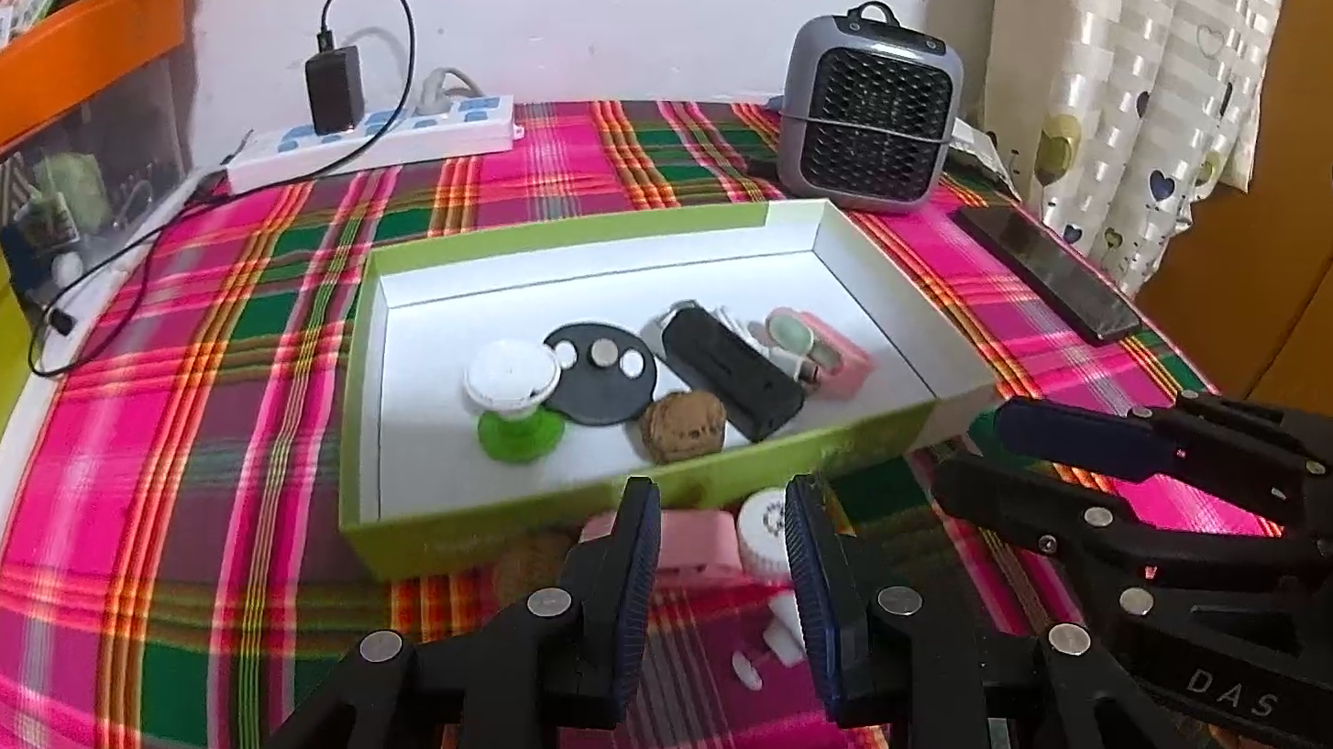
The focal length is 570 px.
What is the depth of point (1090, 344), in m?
0.308
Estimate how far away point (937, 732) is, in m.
0.051
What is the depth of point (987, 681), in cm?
6.3
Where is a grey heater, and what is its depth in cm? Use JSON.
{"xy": [872, 126], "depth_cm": 33.7}
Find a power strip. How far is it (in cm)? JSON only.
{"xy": [389, 147], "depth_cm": 35.9}
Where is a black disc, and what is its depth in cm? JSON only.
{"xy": [599, 374], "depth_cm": 21.0}
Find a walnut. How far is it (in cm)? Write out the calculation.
Location: (684, 426)
Opposite edges: (640, 435), (724, 416)
Apparent span = √((724 − 640)² + (435 − 416)²) = 86 px
Real span ≈ 3.0 cm
Distance from the camera = focal length × real span ÷ apparent span = 570 × 3.0 ÷ 86 = 19.9 cm
